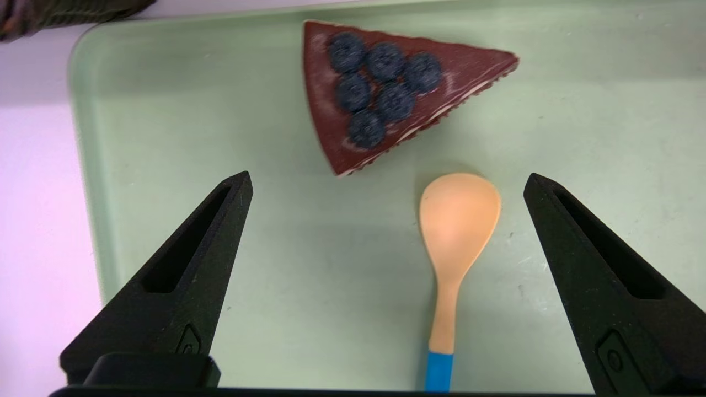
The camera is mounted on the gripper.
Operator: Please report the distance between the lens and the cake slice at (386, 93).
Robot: 5.8 inches
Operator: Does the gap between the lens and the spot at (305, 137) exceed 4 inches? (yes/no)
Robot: Yes
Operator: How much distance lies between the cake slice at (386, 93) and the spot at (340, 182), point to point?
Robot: 2.9 inches
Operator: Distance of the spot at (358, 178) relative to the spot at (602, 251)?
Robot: 5.4 inches
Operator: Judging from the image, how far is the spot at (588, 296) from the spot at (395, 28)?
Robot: 6.2 inches
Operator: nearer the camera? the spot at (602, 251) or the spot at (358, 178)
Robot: The spot at (602, 251)
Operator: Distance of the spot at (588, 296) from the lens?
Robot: 3.2 inches
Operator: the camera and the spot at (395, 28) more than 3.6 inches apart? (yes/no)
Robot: Yes
